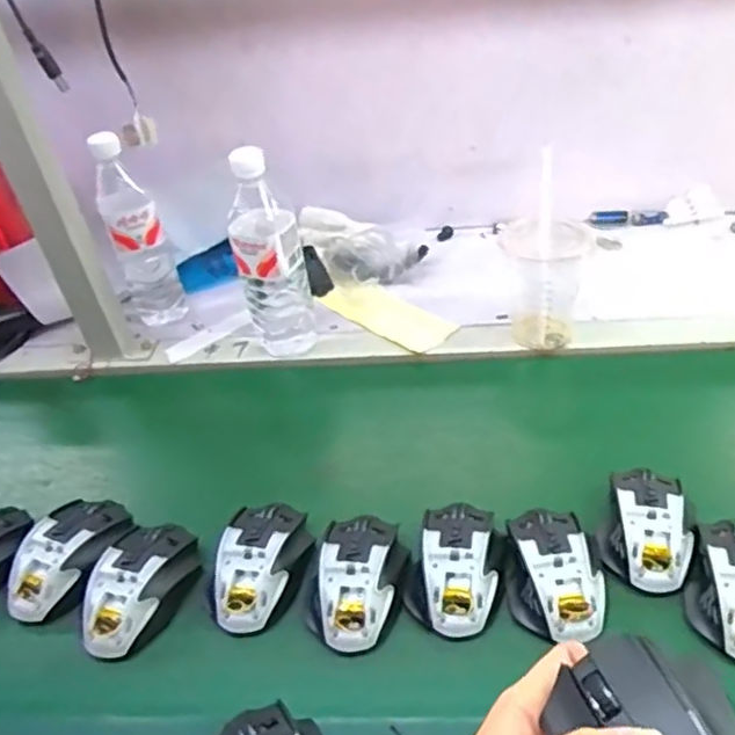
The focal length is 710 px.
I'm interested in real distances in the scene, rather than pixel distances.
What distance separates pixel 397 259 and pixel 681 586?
20.69 inches

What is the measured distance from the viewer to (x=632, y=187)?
0.964 meters

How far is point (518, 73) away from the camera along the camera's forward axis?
88.9cm

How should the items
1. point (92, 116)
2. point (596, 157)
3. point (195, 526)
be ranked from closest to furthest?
point (195, 526), point (92, 116), point (596, 157)

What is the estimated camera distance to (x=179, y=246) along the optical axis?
0.972 metres

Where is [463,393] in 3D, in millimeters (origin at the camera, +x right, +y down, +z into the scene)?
(103, 28, 754)

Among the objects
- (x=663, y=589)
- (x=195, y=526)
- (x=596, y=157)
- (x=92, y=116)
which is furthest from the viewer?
(x=596, y=157)

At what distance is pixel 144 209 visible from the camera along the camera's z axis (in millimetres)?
821

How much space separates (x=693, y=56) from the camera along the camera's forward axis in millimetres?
854

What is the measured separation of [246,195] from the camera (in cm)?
74.6

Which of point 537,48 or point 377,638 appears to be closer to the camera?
point 377,638

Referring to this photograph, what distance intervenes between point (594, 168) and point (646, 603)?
0.629 meters

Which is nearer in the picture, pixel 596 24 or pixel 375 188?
pixel 596 24

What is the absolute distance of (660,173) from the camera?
949 mm

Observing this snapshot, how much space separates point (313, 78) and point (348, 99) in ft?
0.166

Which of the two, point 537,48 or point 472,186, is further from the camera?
point 472,186

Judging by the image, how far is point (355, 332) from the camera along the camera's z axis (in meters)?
0.853

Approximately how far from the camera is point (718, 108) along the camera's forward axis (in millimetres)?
891

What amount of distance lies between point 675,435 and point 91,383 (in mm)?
646

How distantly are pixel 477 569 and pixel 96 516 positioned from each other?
33.8 cm

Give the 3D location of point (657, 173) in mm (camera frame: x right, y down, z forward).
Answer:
(392, -261, 949)

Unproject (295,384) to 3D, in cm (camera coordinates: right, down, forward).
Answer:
(-7.6, 1.8, 75.6)

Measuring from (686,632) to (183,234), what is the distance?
76.5 centimetres
